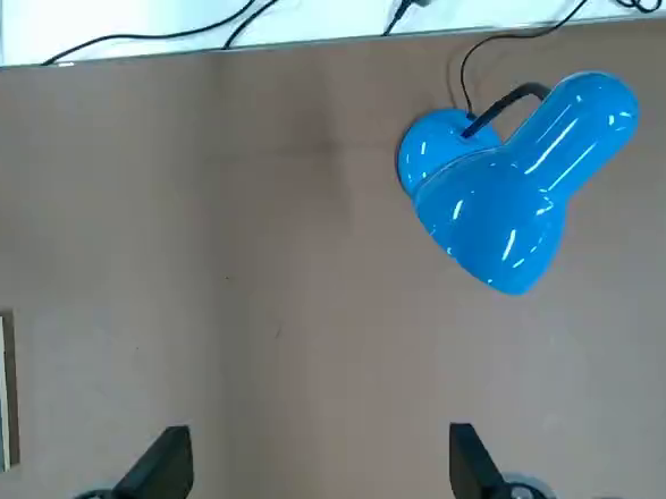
<question>Would the gripper still be short of the rounded shade @ <516, 193> after advancing 6 cm in the direction it points? Return a boolean.</question>
<answer>True</answer>
<question>Relative to where the hand is now, is the rounded shade @ <516, 193> left or right?</question>
<answer>Right</answer>
